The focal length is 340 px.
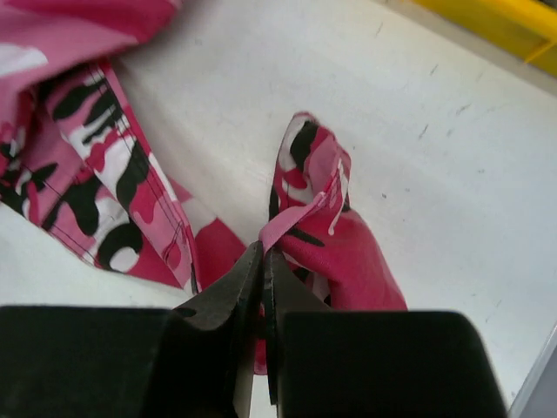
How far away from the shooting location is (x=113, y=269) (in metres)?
0.298

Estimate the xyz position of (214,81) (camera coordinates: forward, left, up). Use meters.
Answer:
(0.310, 0.059, 0.121)

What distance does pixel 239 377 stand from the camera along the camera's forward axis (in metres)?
0.062

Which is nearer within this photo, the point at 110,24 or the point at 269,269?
the point at 269,269

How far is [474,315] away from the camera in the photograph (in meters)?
0.305

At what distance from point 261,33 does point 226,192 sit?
5.88 inches

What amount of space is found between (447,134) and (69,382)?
33.9 centimetres

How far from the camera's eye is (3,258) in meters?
0.308

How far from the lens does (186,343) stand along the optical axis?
0.040 metres

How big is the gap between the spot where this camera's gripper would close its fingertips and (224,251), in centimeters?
15.0

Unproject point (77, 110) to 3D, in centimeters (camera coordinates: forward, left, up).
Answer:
(27.9, 16.7, 8.6)

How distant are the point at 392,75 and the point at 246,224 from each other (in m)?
0.190

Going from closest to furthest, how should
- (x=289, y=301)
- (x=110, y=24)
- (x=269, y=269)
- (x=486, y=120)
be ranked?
1. (x=289, y=301)
2. (x=269, y=269)
3. (x=110, y=24)
4. (x=486, y=120)

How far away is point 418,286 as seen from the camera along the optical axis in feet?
1.004

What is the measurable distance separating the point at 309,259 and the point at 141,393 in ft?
0.410

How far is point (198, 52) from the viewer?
0.310 meters

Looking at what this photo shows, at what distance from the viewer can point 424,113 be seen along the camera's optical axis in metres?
0.309

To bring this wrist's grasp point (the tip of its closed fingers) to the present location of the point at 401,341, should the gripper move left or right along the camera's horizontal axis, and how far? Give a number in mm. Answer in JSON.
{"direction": "right", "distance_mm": 18}

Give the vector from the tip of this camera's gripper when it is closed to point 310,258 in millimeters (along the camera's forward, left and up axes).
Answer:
(2, -20, -3)

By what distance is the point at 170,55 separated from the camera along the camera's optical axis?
0.310 m

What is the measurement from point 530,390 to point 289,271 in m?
0.329

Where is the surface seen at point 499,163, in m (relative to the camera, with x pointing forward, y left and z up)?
(0.307, -0.201, 0.046)

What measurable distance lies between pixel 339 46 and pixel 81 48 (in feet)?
0.705

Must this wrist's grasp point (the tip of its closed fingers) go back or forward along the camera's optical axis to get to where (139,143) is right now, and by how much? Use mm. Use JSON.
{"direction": "forward", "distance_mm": 115}

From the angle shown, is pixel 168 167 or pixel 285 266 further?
pixel 168 167

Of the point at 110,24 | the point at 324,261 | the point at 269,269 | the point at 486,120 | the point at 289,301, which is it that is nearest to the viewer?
the point at 289,301

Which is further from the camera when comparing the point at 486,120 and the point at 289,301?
the point at 486,120
